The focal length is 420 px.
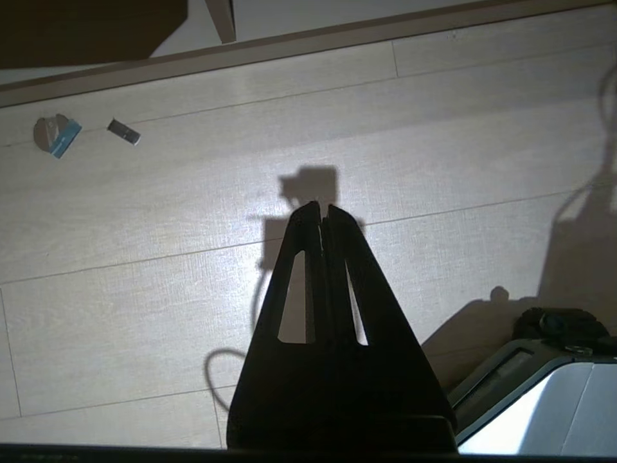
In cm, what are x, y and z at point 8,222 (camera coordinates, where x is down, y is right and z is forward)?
(-1.3, -43.7, 58.1)

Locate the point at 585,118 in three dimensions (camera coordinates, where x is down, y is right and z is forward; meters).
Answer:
(-0.159, 0.387, 0.608)

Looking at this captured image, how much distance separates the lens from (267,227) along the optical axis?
593 mm

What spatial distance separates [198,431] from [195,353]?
11.3 centimetres

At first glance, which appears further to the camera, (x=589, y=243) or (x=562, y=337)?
(x=589, y=243)

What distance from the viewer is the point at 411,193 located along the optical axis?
60.0 centimetres

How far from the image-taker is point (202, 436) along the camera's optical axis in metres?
0.589

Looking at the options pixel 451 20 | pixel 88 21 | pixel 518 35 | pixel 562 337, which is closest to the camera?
pixel 562 337

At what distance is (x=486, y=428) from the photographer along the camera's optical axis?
360mm

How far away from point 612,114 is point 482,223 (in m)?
0.236

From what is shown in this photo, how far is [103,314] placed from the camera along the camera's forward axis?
0.585 meters

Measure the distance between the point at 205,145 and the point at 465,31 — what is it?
0.399 m

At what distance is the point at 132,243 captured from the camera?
586mm

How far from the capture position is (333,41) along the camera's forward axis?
0.569 metres

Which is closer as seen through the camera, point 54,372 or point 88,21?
point 88,21

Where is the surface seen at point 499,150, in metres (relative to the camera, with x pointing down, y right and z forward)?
(-0.113, 0.268, 0.604)

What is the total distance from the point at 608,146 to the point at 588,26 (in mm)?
169

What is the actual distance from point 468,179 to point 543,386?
32.1cm

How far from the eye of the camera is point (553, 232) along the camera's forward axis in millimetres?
607

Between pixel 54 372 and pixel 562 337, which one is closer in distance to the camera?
pixel 562 337

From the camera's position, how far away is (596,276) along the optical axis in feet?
1.997

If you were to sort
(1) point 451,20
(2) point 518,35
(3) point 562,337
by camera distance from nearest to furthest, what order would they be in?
(3) point 562,337
(1) point 451,20
(2) point 518,35

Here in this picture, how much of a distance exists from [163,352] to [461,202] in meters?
0.474
